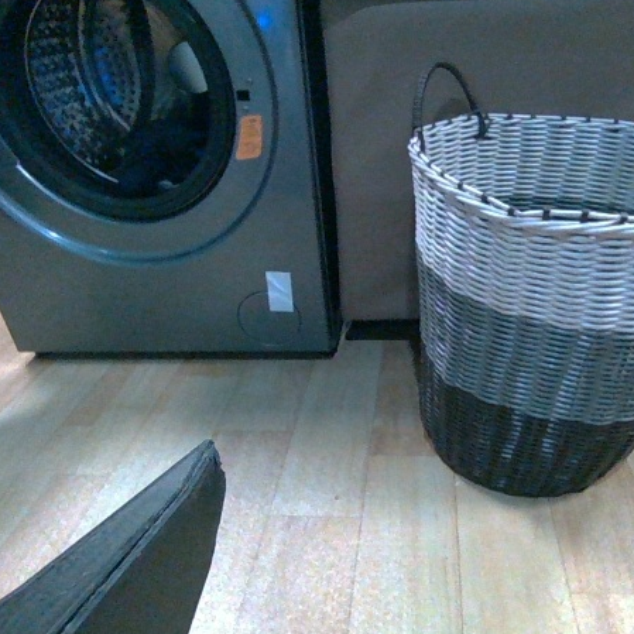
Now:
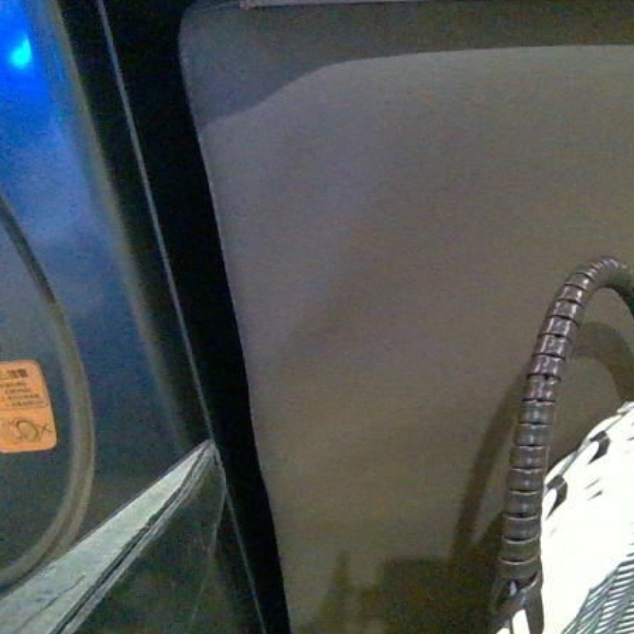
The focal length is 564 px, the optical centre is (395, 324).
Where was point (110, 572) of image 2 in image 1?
on the gripper
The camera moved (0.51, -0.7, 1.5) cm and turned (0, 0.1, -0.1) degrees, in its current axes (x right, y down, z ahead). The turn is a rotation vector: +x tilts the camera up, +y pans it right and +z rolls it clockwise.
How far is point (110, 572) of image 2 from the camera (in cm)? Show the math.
In image 1: it moves with the camera, so can't triangulate
Estimated depth ≈ 7.2 cm
